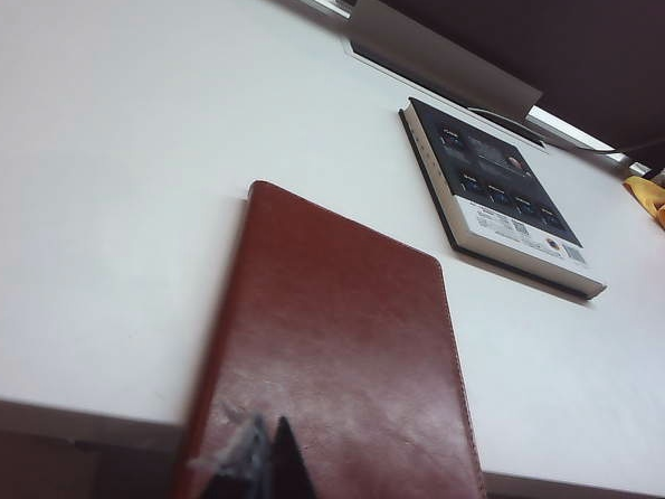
Question: How far are the fingers' ends from the red book at 335,365? Round it. Reply in plain English.
Answer: The red book at 335,365 is located 0.16 meters from the end effector's fingertips.

